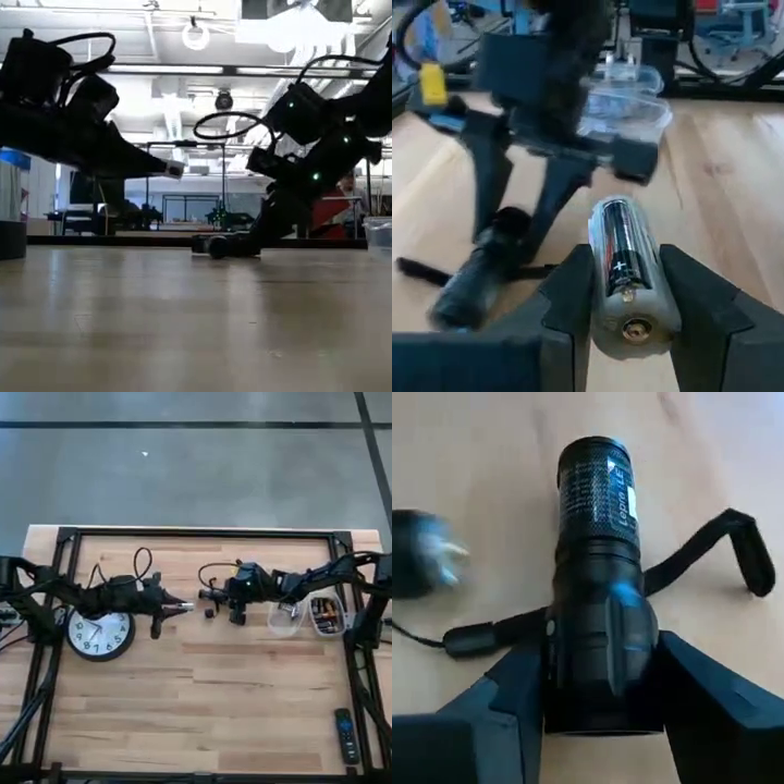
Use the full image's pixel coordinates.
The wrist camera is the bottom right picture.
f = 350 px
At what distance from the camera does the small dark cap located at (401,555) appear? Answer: around 0.100m
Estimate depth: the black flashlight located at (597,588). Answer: around 0.094m
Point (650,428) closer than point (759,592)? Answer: nope
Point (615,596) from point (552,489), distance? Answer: around 0.070m
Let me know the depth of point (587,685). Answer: around 0.083m
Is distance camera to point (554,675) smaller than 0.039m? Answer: nope
